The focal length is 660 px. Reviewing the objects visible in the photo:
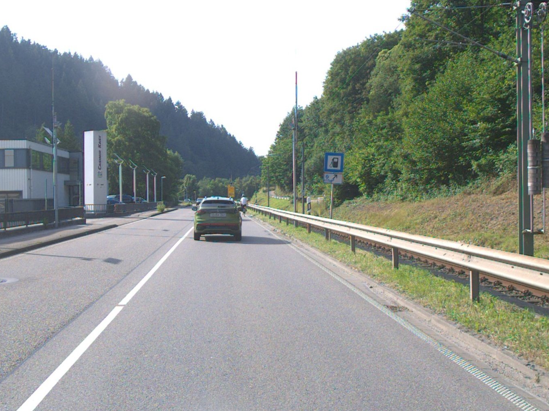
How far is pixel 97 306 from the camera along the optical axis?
9135mm

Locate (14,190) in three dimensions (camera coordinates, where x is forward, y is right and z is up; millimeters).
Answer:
(52986, -21478, 1204)

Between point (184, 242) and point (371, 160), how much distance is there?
39077 mm

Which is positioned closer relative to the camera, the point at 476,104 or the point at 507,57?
the point at 507,57

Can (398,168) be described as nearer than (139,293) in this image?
No

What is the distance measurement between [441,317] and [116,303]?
14.3 feet

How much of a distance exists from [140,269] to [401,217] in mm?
31928

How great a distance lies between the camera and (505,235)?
83.1ft

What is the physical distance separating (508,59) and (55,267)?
1488 cm

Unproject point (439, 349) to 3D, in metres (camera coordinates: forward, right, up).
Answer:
(6.88, 1.69, -1.42)

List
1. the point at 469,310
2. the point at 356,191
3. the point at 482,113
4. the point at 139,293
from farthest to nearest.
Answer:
the point at 356,191
the point at 482,113
the point at 139,293
the point at 469,310

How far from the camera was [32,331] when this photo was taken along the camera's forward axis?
7182mm

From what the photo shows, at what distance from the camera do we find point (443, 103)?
39.7 meters

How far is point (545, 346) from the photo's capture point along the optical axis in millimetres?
6463

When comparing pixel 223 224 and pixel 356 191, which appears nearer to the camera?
pixel 223 224

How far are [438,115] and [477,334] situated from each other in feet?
114

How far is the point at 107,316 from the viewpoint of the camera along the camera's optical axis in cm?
828

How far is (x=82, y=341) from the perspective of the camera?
6851 mm

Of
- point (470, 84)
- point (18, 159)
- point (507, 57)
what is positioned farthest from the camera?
point (18, 159)

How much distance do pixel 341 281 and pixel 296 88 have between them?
18.2 meters

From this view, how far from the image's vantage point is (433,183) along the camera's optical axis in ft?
153

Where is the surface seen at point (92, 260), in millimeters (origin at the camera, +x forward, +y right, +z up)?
(15481, -4351, -1257)

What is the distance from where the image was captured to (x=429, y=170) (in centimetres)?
4524
